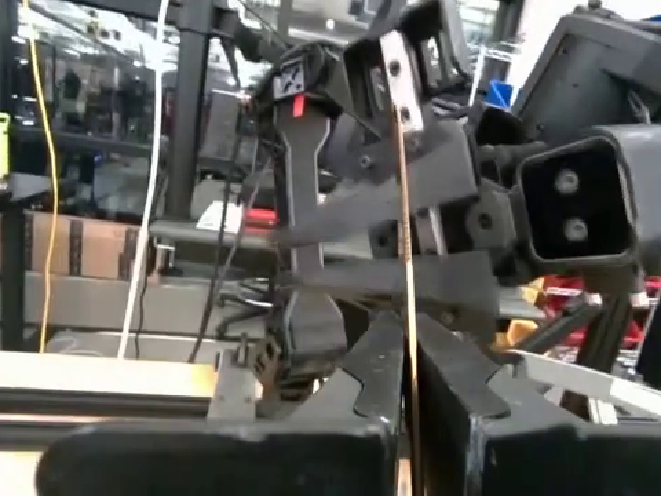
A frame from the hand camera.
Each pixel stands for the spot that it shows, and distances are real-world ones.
| the spot at [276, 352]–the spot at [430, 31] distance | 34 cm |
| the spot at [179, 110] camera range | 77 cm |
| the spot at [128, 48] observed depth | 300 cm |
| farther object (the spot at [649, 254] | the spot at [430, 31]) | the spot at [430, 31] |
